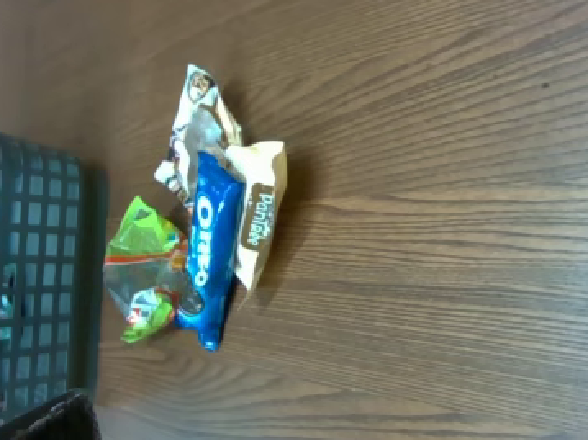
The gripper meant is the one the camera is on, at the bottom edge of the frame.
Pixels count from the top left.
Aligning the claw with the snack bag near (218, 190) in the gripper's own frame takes 11.9 centimeters left and 9.5 centimeters down.
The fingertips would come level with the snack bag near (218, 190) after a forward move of 36.8 centimeters.
